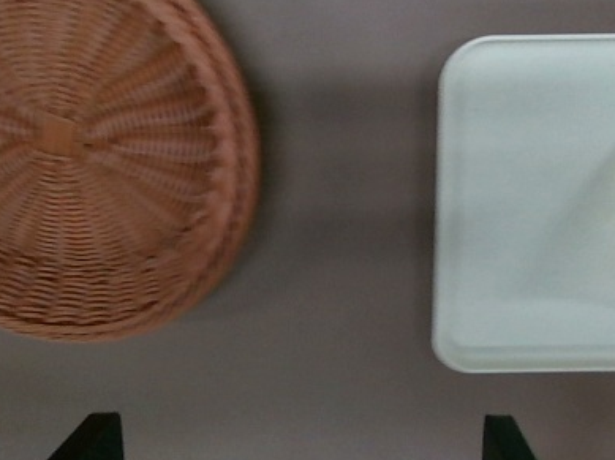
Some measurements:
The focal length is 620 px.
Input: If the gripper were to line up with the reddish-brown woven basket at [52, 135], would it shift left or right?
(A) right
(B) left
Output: B
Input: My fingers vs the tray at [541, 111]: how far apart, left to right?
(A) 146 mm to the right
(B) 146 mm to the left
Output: A
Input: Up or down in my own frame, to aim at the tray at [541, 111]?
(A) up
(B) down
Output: A
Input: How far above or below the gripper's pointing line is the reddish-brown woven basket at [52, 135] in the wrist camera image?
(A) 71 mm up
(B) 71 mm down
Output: A
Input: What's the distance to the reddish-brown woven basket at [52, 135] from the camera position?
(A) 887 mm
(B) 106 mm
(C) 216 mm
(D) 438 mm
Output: D
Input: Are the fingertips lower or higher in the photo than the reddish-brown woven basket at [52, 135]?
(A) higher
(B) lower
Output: B
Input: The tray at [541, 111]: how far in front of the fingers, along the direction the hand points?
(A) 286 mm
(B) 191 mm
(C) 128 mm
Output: A
